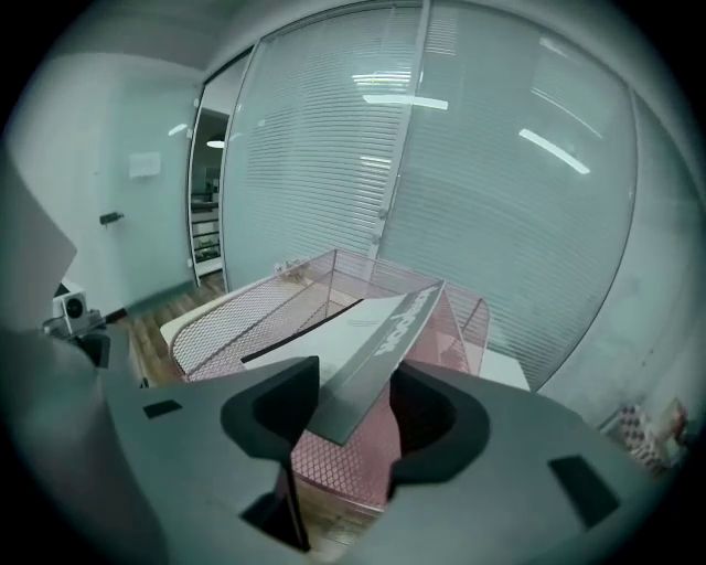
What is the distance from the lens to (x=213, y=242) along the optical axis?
89.95 inches

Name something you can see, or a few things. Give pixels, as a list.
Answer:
- notebook (381, 342)

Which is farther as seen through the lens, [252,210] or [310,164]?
[252,210]

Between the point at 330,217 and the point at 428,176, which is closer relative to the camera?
the point at 428,176

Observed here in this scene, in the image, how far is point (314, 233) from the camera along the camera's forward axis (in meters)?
0.71

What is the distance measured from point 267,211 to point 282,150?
12.19 inches

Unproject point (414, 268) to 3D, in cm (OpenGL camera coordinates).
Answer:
(22.6, 4.2, -60.2)

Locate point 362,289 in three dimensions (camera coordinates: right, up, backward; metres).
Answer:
(0.019, -0.021, -0.355)

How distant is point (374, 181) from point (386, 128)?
20.5cm

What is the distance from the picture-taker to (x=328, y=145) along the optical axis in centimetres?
56.0

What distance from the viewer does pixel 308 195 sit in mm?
663

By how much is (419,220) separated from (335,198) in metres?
0.33

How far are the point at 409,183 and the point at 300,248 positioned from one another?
1.774ft

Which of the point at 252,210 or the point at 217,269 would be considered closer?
the point at 252,210

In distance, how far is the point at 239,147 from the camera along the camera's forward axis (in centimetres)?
71.4

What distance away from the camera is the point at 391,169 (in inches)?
20.19

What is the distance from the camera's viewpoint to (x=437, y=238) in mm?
542

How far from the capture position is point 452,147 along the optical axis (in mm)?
417
